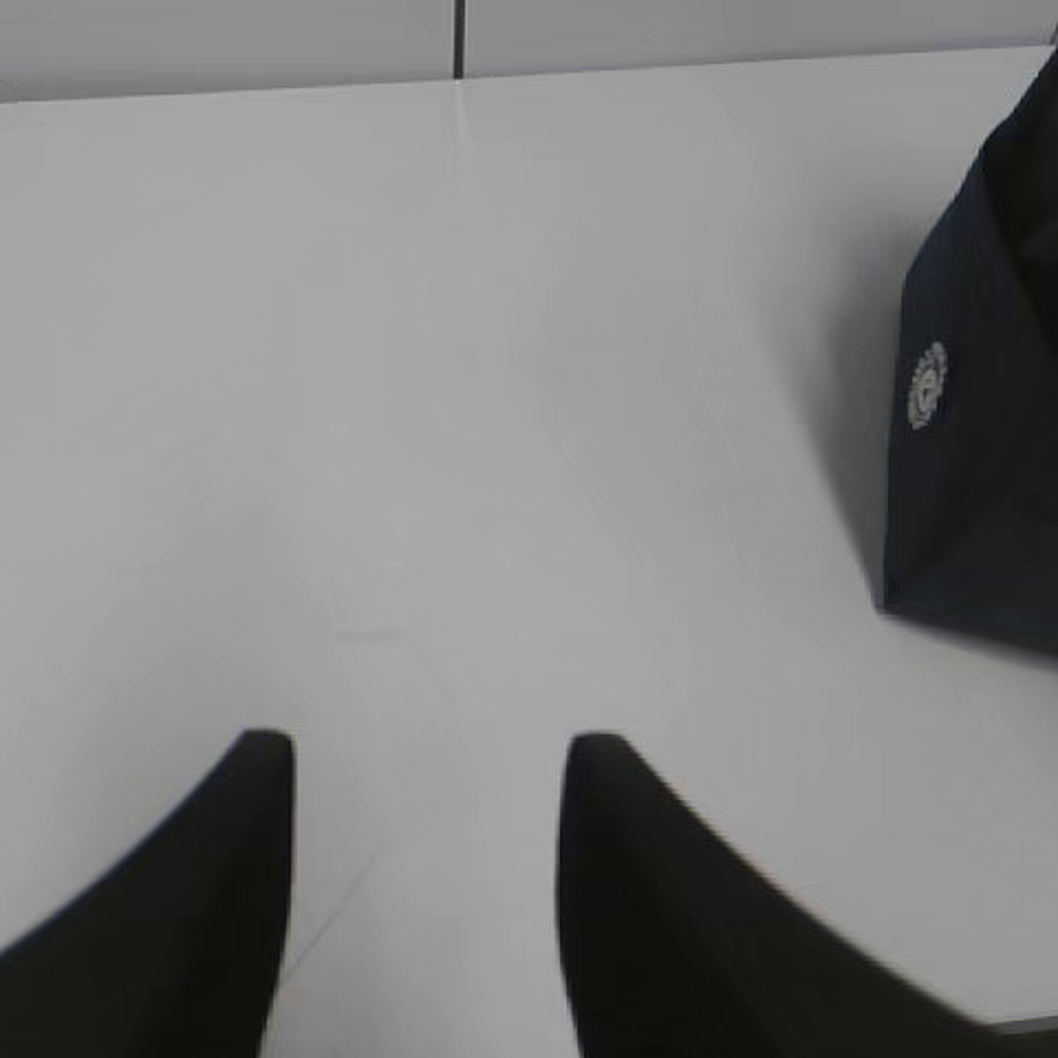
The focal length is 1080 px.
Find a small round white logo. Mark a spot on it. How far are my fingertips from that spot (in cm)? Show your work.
Where the fingertips would meet: pixel (430, 813), depth ≈ 12.0 cm
Small round white logo: pixel (926, 382), depth ≈ 42.2 cm
Forward = object depth − fingertip depth = 42.2 − 12.0 = 30.2 cm
Right of the fingertips ≈ 19.9 cm
Down from the fingertips ≈ -7.8 cm
Distance = √(forward² + right² + down²) = √(30.2² + 19.9² + (-7.8)²) = 37.0 cm
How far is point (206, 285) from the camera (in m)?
0.557
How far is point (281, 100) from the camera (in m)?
0.684
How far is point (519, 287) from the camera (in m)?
0.555
